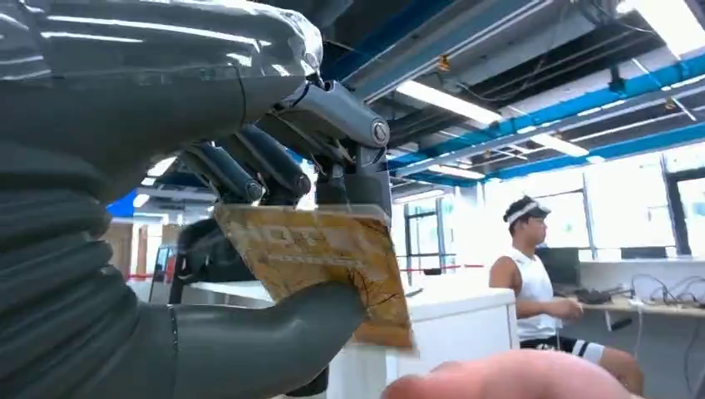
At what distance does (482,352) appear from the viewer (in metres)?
0.378
